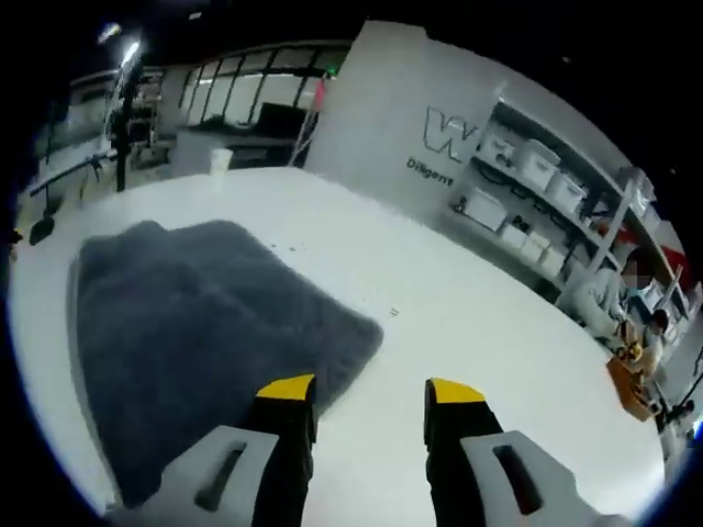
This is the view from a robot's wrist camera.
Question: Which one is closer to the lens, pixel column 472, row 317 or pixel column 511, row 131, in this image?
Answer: Pixel column 472, row 317

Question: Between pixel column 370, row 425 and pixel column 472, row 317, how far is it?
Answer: Around 318 millimetres

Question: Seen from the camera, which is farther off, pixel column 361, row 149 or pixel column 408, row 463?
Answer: Pixel column 361, row 149

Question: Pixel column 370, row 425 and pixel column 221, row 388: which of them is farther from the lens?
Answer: Pixel column 370, row 425

